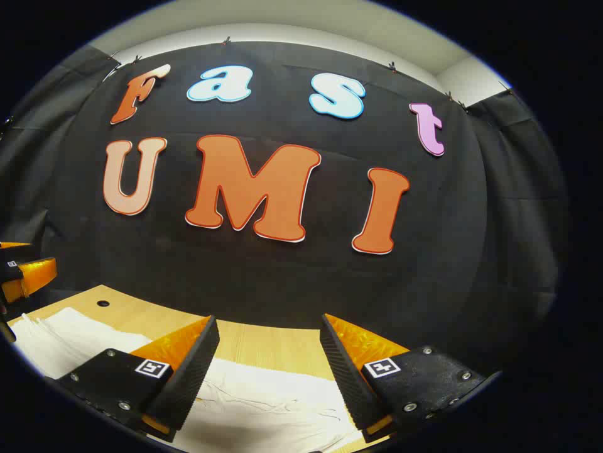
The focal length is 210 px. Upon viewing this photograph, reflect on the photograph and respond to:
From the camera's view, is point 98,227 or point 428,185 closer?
point 98,227

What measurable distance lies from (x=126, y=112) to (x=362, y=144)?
812mm

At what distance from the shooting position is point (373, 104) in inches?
22.13

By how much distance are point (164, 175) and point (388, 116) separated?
0.782 meters

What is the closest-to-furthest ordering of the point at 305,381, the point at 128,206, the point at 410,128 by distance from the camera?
1. the point at 305,381
2. the point at 128,206
3. the point at 410,128

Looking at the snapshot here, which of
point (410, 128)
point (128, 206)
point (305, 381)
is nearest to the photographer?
point (305, 381)

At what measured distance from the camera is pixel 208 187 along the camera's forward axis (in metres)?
0.502

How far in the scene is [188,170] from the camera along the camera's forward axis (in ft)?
1.605

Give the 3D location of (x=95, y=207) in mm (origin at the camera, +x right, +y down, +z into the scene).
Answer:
(-688, -82, 410)

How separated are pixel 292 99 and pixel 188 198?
1.529 ft

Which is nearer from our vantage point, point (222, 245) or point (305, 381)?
point (305, 381)

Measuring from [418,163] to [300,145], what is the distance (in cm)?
46.7

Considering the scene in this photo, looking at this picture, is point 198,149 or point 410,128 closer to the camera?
point 198,149

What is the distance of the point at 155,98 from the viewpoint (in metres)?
0.407

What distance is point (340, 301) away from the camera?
68.6cm

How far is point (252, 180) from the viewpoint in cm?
52.7

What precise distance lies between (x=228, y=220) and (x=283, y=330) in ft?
1.570

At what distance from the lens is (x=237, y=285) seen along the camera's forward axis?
0.587 metres

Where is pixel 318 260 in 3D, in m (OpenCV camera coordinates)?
(0.057, 0.122, 0.628)

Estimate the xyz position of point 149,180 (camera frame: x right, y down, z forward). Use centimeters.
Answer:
(-44.0, -16.2, 45.5)

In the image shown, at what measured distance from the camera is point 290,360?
463 mm

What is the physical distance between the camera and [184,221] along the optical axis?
0.509m

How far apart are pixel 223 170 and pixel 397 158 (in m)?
0.578
